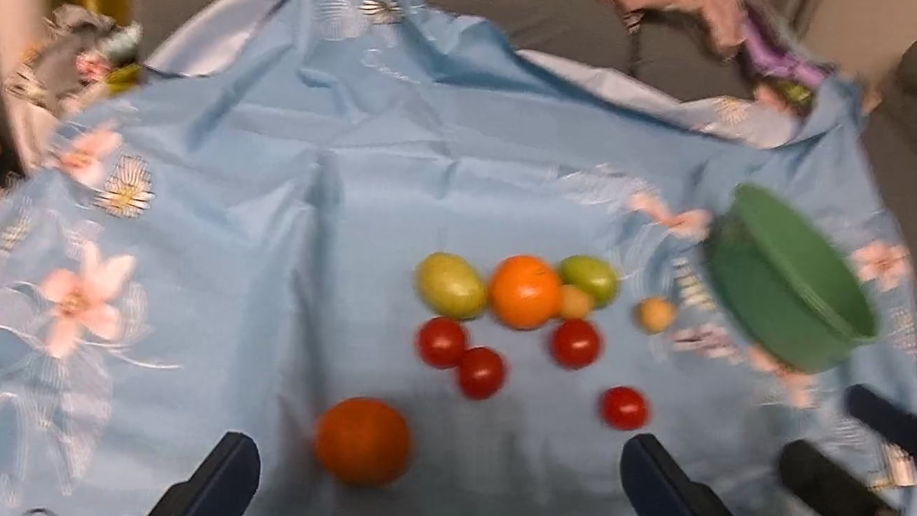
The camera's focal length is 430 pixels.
From this photo, how wide is the dark orange near (362, 443)? Round it. Say it as you would aloud. four centimetres
How far is the blue flowered cloth near (337, 221) located from the dark orange near (362, 443)? Round it. Say it as you would aloud. eighteen centimetres
Which has more distance from the camera: the blue flowered cloth near (337, 221) or the dark orange near (362, 443)? the blue flowered cloth
